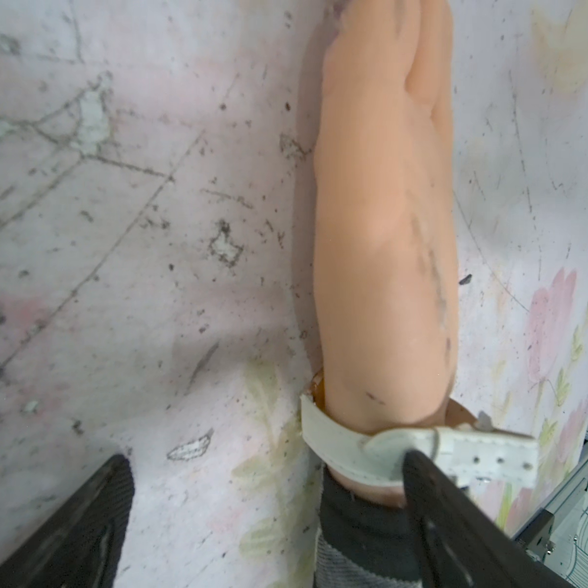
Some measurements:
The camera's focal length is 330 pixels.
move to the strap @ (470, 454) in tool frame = Right by 2in, up by 0in, back by 0in.
